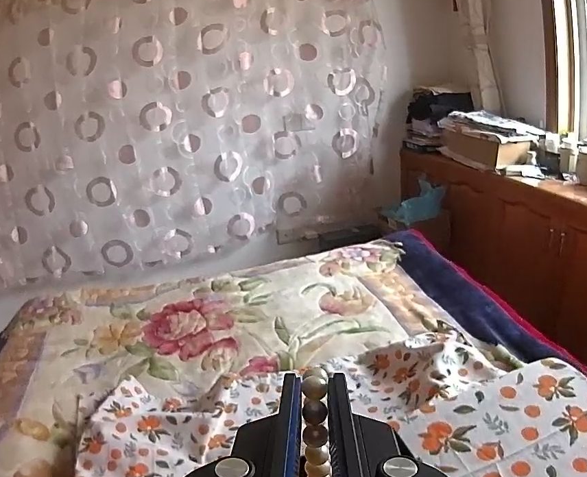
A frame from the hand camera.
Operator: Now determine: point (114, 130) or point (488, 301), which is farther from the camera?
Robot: point (114, 130)
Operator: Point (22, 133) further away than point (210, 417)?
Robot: yes
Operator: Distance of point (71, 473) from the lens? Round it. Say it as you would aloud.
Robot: sixty-three centimetres
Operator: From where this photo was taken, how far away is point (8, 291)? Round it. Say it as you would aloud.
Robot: one hundred eighty-five centimetres
